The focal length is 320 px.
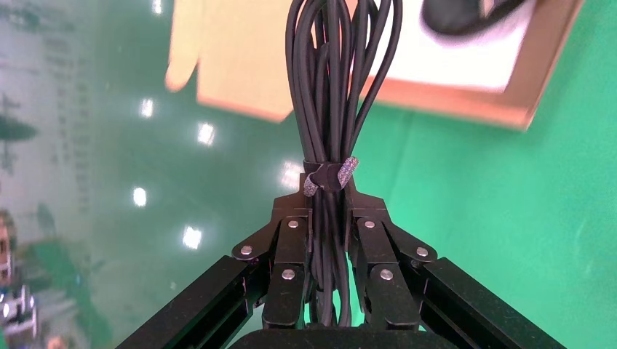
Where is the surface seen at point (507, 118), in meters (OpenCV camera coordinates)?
(0.157, -0.048, 0.249)

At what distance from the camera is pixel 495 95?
0.824 ft

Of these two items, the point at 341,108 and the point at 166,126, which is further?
the point at 166,126

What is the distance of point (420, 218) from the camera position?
301 millimetres

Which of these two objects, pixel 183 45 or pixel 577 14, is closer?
pixel 577 14

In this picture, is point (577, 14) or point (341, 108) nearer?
point (341, 108)

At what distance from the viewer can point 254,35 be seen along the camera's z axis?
1.080ft

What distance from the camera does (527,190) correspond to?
249mm

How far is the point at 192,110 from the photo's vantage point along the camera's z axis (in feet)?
1.49

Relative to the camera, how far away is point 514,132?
24.8 cm

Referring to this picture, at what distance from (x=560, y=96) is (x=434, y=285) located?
0.708 feet

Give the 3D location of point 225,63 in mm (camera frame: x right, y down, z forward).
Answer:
(-94, -130, 357)

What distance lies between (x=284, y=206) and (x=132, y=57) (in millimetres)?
509

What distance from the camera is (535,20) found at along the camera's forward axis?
0.752 ft

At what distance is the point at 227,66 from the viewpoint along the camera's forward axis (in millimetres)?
356

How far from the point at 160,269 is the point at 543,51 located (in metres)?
0.63

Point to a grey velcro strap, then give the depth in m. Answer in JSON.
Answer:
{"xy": [332, 176], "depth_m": 0.139}

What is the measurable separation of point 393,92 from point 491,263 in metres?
0.17

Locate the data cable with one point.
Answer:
(337, 87)
